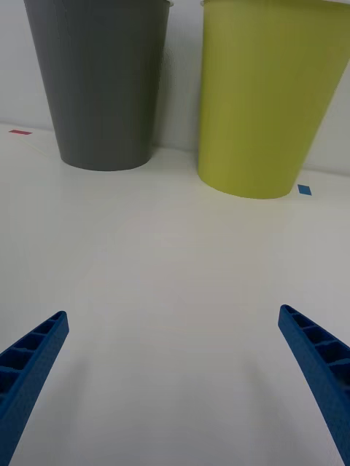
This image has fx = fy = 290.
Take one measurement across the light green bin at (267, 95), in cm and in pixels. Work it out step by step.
Real size ≈ 16.9 cm
Opposite edges: (200, 96), (330, 100)
Size in pixels = √((330 − 200)² + (100 − 96)²) = 130 px
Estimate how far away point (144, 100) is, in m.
0.42
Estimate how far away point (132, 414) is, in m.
0.16
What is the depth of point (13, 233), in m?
0.30
